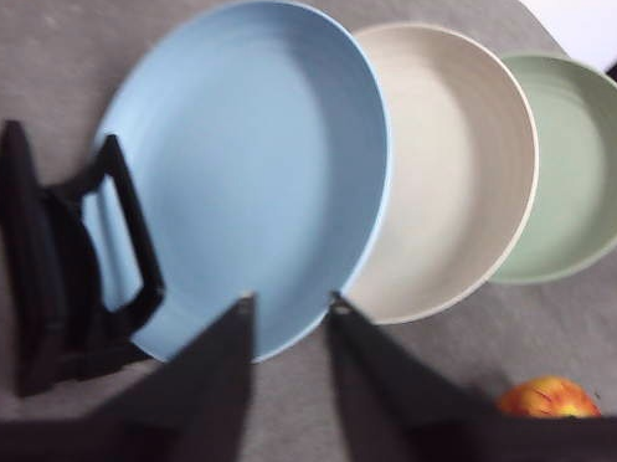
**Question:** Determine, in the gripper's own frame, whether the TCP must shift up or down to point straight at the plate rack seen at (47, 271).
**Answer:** down

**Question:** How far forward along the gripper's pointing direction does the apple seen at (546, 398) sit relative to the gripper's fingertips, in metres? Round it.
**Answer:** around 0.19 metres

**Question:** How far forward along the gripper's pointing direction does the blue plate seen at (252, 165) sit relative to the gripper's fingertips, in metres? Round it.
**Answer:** around 0.19 metres

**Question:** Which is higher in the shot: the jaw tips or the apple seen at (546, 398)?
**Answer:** the jaw tips

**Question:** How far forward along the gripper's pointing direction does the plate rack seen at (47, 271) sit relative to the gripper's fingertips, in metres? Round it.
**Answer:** around 0.11 metres

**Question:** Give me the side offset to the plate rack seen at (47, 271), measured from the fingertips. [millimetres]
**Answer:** left: 108 millimetres

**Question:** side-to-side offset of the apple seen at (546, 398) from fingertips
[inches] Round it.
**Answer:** right: 7 inches

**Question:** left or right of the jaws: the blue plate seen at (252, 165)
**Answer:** left

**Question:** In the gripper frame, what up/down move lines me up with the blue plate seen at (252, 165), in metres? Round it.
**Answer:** down: 0.02 metres

